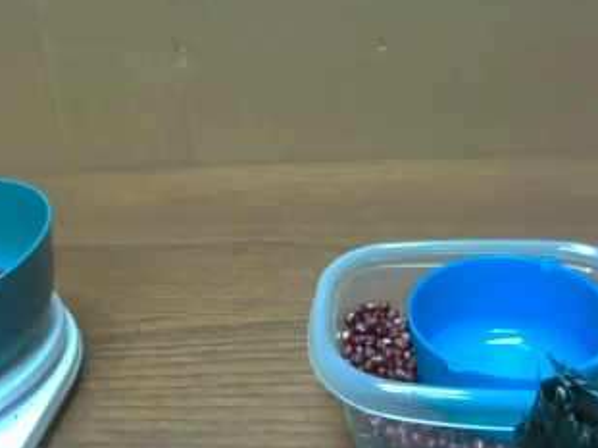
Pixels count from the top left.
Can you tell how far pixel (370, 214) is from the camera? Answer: 53.6 centimetres
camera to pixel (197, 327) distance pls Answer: 41.4 centimetres
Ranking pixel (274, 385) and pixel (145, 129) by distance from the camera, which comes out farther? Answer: pixel (145, 129)
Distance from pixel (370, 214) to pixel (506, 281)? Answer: 21.2 centimetres
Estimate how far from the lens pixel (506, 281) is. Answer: 33.2 centimetres
